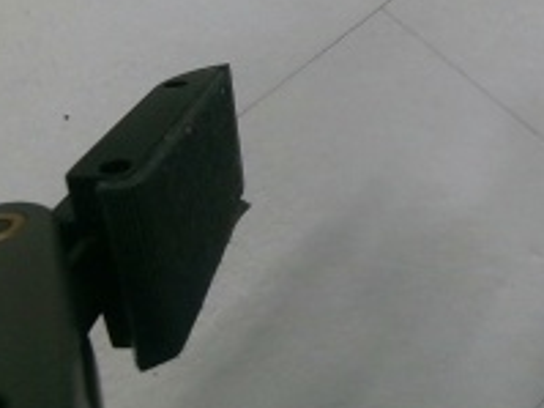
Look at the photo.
At what distance from the camera does the spot at (x=370, y=269) appear? (Unit: metres) Tell me briefly. Answer: The spot at (x=370, y=269) sits about 0.126 metres away.
how far is the spot at (x=386, y=83) from the spot at (x=148, y=56) in real life
(Unit: metres) Tell me briefly. Answer: About 0.064 metres apart.
What is the distance between the camera and the spot at (x=148, y=56)? (Unit: metres) Tell me briefly. Answer: I'd say 0.163 metres.
Work out how far the spot at (x=457, y=102) is from the camera's viewpoint. (Unit: metres) Tell me briefly. Answer: Roughly 0.136 metres from the viewpoint.
Depth of the spot at (x=386, y=83) from the viewer? (Unit: metres) Tell me briefly. Answer: The camera is 0.143 metres from the spot at (x=386, y=83).
